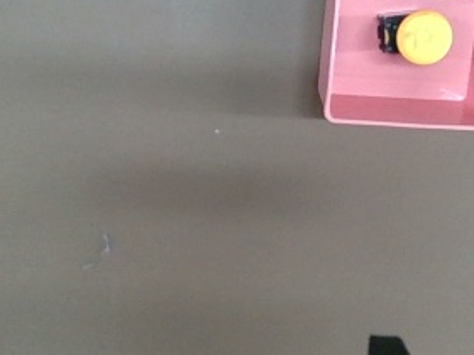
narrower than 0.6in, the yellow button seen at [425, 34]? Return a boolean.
False
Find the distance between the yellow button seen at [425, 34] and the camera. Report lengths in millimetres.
461mm.
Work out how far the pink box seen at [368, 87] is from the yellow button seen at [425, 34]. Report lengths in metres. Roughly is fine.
0.10m.
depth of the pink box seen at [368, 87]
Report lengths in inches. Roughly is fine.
22in.
